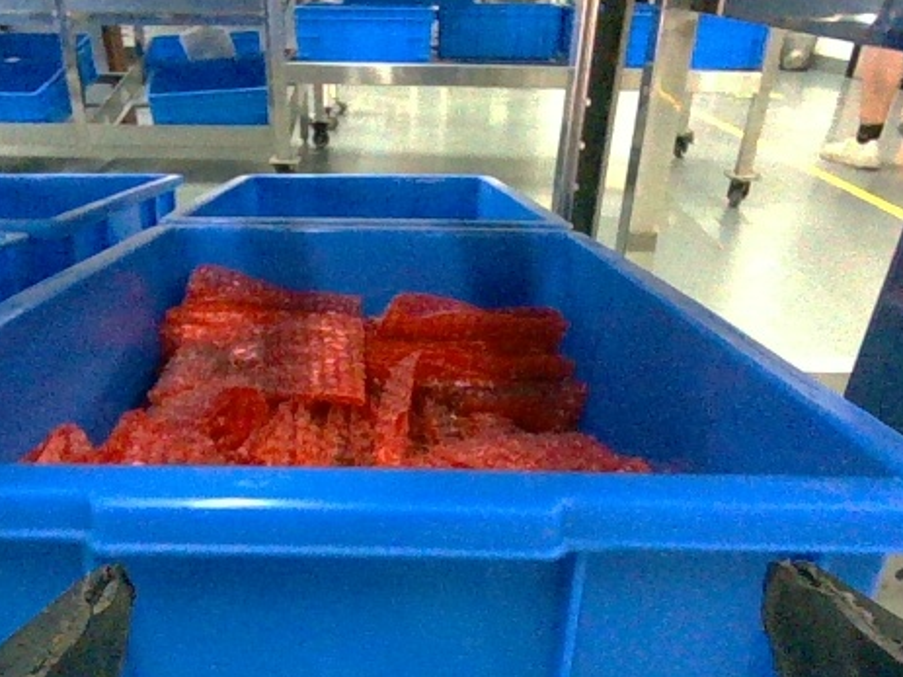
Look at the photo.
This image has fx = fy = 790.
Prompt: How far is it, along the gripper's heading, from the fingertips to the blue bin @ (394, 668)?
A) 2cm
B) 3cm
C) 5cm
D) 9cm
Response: D) 9cm

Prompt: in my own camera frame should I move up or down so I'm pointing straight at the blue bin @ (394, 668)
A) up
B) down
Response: B) down

